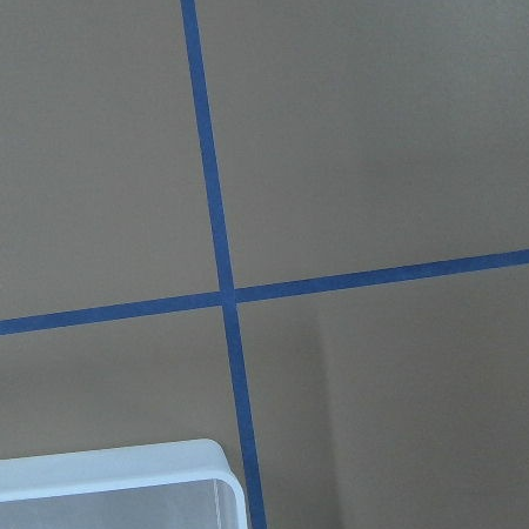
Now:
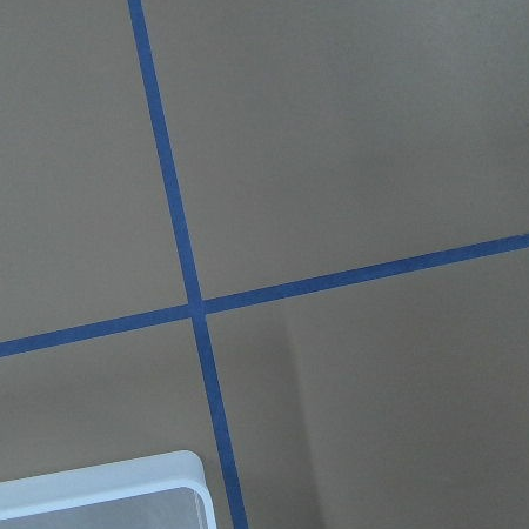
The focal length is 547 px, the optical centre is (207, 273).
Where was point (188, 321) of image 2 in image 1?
[219, 309]
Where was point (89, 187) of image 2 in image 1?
[126, 165]
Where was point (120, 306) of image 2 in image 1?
[150, 289]
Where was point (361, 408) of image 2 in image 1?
[387, 409]
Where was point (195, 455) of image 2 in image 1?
[218, 445]
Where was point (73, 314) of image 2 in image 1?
[101, 294]
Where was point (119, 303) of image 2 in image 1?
[149, 286]
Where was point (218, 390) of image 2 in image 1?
[243, 381]
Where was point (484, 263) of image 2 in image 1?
[520, 272]
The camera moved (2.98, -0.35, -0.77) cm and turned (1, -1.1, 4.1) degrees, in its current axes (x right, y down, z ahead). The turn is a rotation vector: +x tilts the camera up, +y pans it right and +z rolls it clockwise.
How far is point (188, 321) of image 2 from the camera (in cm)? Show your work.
Match in image 1: (219, 309)
Lens distortion: small
With the camera's turn undone = (219, 309) rotated by (-1, 1.1, -4.1) degrees = (232, 317)
Shift in x = 232 − 188 = 44 px
Pixels from centre = 232 − 207 = 25 px
Depth = (focal length × move right − pixels from centre × move ahead) / shift = (547 × 2.98 − 25 × (-0.77)) / 44 = (1630.06 − (-19.25)) / 44 = 1649.31 / 44 = 37.5 cm
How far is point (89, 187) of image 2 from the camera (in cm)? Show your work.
Match in image 1: (126, 165)
Lens distortion: small
With the camera's turn undone = (126, 165) rotated by (-1, 1.1, -4.1) degrees = (130, 181)
Shift in x = 130 − 89 = 41 px
Pixels from centre = 130 − 207 = -77 px
Depth = (focal length × move right − pixels from centre × move ahead) / shift = (547 × 2.98 − (-77) × (-0.77)) / 41 = (1630.06 − 59.29) / 41 = 1570.77 / 41 = 38.3 cm
